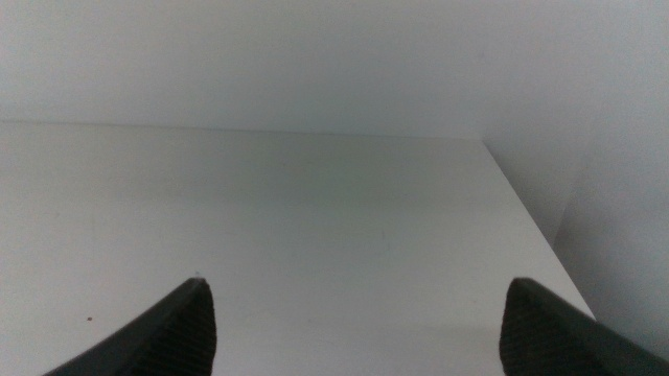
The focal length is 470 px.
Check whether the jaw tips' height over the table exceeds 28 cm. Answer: No.
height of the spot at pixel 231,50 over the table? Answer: 11 cm.
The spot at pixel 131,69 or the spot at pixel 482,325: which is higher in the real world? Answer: The spot at pixel 131,69.
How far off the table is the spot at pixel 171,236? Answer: 0 cm.
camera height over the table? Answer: 24 cm.
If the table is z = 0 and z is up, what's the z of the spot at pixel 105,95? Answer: 4 cm.
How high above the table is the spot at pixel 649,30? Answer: 16 cm.
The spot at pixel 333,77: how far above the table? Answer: 8 cm.
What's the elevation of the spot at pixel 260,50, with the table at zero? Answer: 11 cm.
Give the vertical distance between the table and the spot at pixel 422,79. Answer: 8 cm.
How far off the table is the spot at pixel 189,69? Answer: 8 cm.
